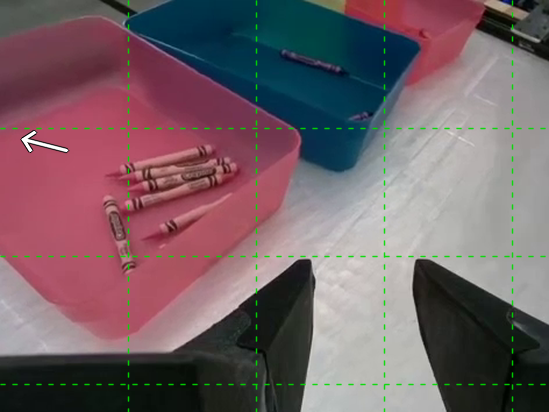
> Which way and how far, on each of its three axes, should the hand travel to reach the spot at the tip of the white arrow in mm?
273 mm to the left, 6 mm up, 226 mm forward.
